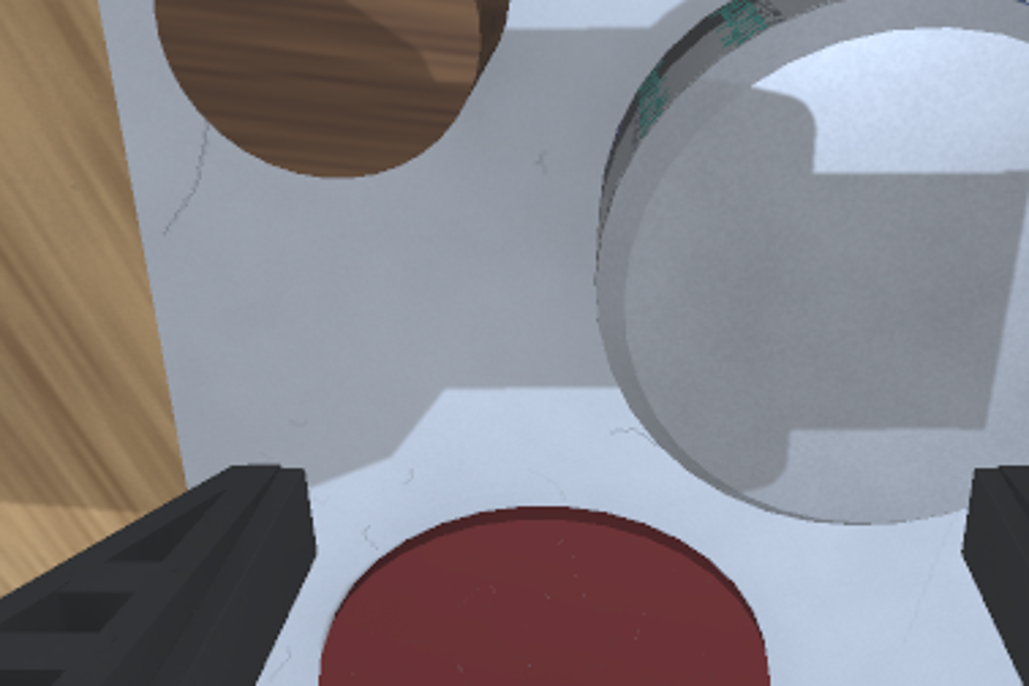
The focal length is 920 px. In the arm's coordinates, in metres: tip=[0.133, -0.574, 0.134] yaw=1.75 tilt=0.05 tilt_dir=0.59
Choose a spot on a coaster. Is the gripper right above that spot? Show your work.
Coaster: pixel (545, 638)
Where the gripper would land: (634, 295)
Gap right in the image ≈ -0.019 m
Gap up in the image ≈ -0.097 m
Image right, in the arm's axes = (cos(yaw), sin(yaw)) = (cos(1.75), sin(1.75)) = (-0.178, 0.984)
Image up, in the arm's axes = (-sin(yaw), cos(yaw)) = (-0.984, -0.178)
Move = gap right × image right + gap up × image up = -0.019 × (-0.178, 0.984) + (-0.097) × (-0.984, -0.178) = (0.099, -0.001) m
New position = tip + move = (0.133, -0.574) + (0.099, -0.001) = (0.232, -0.575) m
Distance to move = √(0.099² + (-0.001)²) = 0.099 m
Lined up (within 0.02 m)? 0.099 ≥ 0.02, so no
